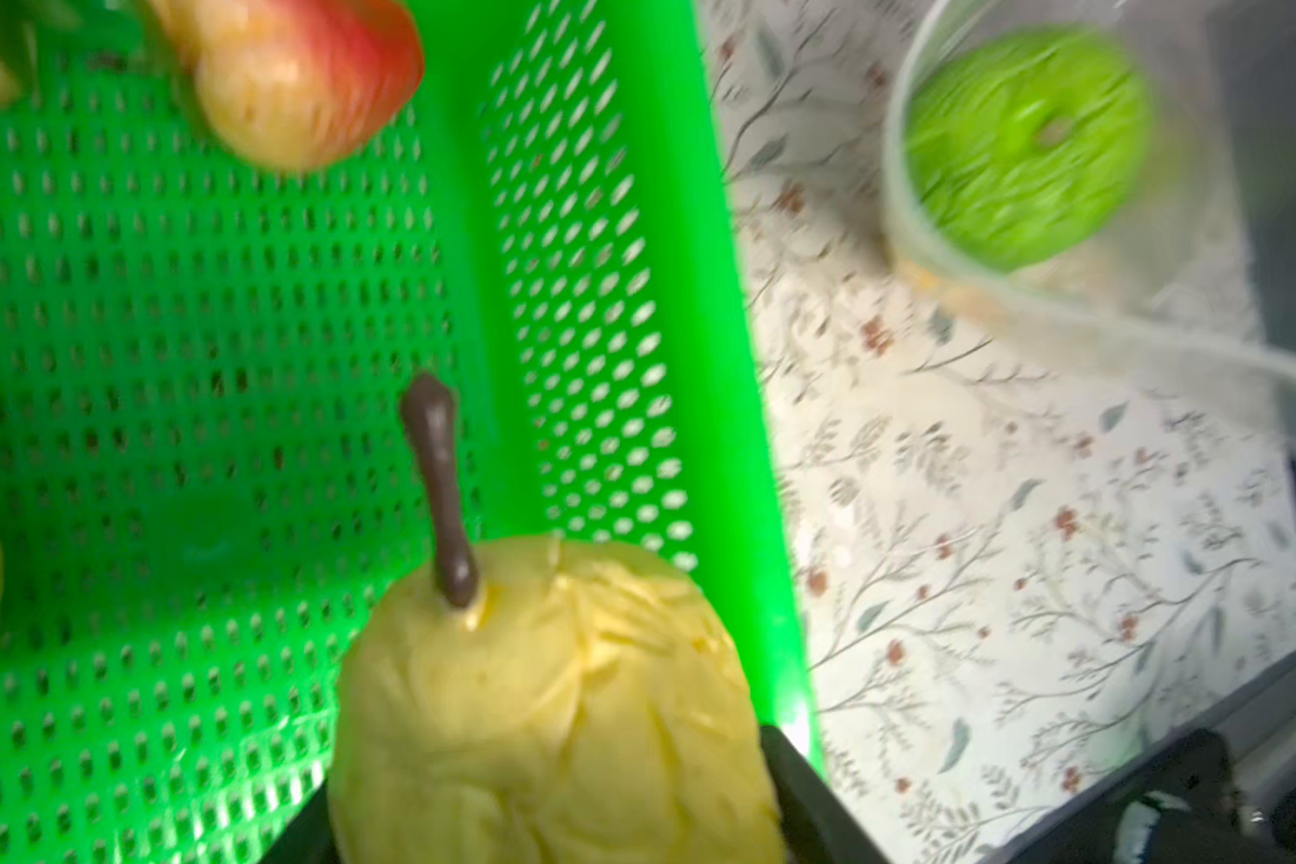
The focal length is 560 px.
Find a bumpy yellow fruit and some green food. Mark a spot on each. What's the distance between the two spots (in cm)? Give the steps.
Bumpy yellow fruit: pixel (552, 794), depth ~ 6.0 cm
Green food: pixel (1028, 133), depth ~ 16.3 cm
Difference across the image ~ 18.1 cm
Depth difference = 16.3 - 6.0 = 10.3 cm
Distance = sqrt(difference across the image**2 + depth difference**2) = sqrt(18.1**2 + 10.3**2) = 20.8 cm
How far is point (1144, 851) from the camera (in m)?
0.295
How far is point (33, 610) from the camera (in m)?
0.153
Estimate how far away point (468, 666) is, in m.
0.063
